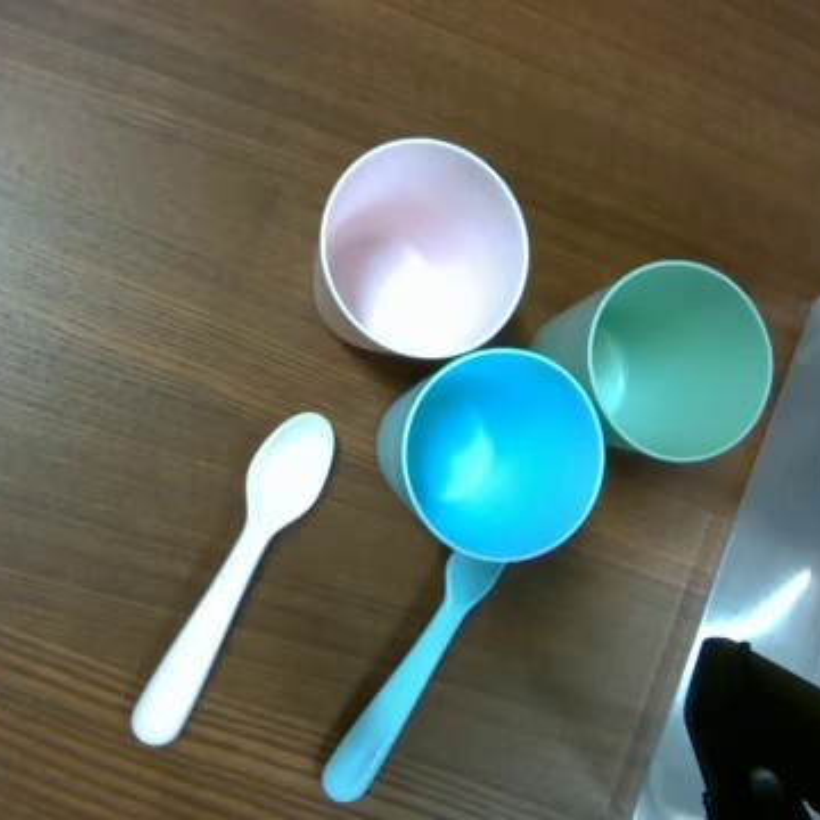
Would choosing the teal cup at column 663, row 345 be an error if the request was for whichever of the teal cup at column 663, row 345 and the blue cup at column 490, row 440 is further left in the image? yes
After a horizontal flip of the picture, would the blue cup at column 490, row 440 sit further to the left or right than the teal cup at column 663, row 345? right
